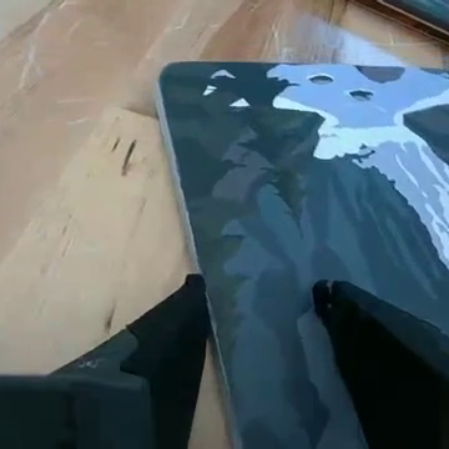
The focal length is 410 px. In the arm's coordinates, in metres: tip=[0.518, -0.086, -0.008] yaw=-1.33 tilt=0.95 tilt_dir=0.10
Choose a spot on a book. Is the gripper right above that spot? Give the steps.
Book: at (367, 178)
Spot straight below the gripper: (260, 298)
Offset right in the image ≈ 0.037 m
Offset up in the image ≈ 0.043 m
Image right, in the arm's axes = (cos(yaw), sin(yaw)) = (cos(-1.33), sin(-1.33)) = (0.238, -0.971)
Image up, in the arm's axes = (-sin(yaw), cos(yaw)) = (0.971, 0.238)
Move = offset right · image right + offset up · image up = 0.037 · (0.238, -0.971) + 0.043 · (0.971, 0.238) = (0.051, -0.026) m
New position = tip + move = (0.518, -0.086) + (0.051, -0.026) = (0.569, -0.112) m
Length of the move = √(0.051² + (-0.026)²) = 0.057 m
Lined up (within 0.02 m)? 0.057 ≥ 0.02, so no
